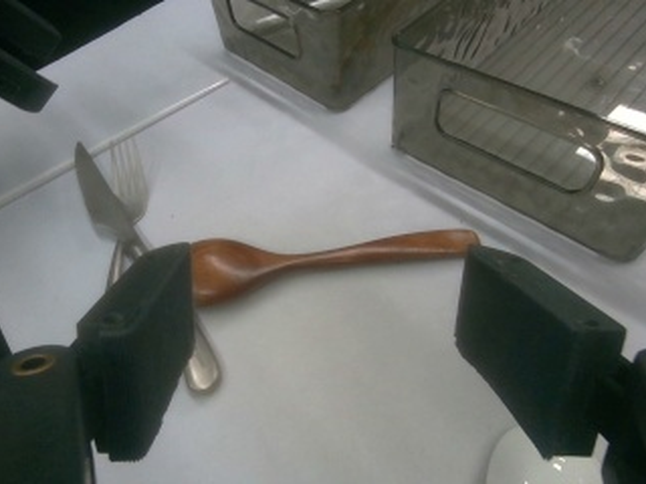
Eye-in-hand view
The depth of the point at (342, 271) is 0.249 meters.
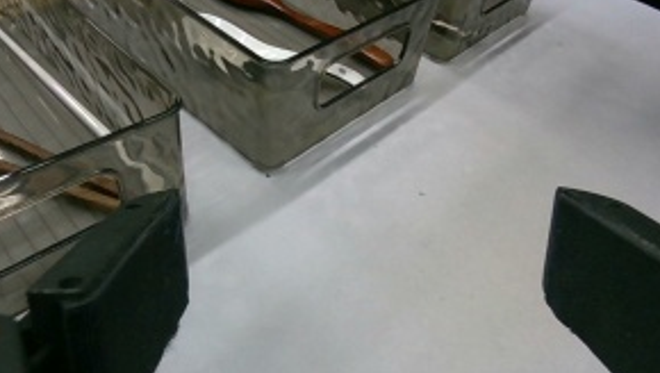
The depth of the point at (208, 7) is 0.401 meters.
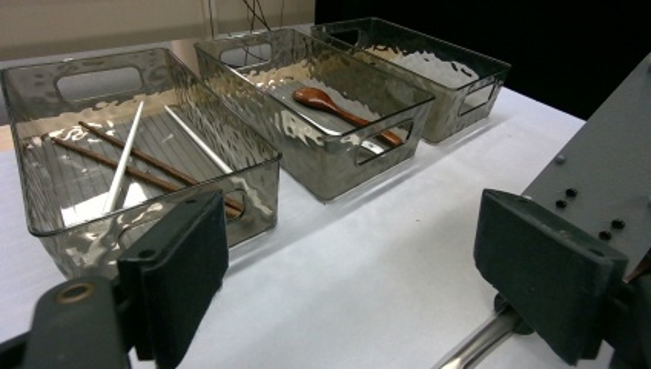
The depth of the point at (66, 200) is 0.293 meters.
